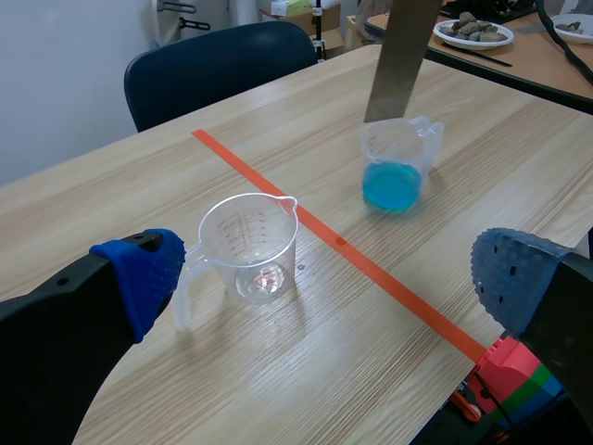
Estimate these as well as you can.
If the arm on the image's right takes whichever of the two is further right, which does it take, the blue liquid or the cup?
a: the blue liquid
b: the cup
a
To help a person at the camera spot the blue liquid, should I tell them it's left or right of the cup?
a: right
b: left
a
